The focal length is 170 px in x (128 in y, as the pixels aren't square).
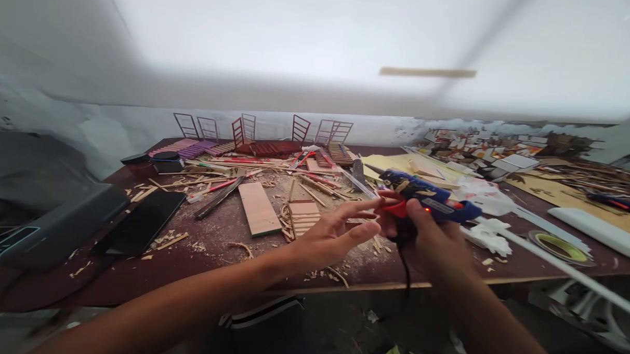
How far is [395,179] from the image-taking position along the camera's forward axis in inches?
8.39

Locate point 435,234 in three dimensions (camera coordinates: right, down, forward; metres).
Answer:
(0.122, 0.080, 0.201)

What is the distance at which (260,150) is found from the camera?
1.640ft

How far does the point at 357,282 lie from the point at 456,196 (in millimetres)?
424

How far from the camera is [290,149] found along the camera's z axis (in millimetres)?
538

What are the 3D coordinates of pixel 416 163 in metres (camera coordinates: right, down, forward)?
(0.347, -0.062, 0.669)

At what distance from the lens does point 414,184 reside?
20.8 centimetres

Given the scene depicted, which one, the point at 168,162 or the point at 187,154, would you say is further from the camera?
the point at 187,154

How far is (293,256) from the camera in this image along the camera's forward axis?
0.196m

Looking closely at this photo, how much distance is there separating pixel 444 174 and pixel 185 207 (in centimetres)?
78.0

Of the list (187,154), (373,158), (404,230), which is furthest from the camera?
(373,158)

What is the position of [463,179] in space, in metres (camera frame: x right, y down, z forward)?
(0.416, 0.008, 0.568)

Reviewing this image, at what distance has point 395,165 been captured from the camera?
0.619m

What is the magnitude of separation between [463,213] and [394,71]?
598mm

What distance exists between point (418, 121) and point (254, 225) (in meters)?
0.835

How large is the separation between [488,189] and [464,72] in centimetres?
47.1

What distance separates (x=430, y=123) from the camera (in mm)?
795

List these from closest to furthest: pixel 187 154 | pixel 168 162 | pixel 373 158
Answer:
pixel 168 162
pixel 187 154
pixel 373 158

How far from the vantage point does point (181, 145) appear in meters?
0.481

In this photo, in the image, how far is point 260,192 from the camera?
1.207 feet

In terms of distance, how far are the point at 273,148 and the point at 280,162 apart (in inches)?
2.58

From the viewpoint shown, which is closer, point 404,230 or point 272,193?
point 404,230

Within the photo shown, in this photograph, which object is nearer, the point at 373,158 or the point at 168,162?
the point at 168,162
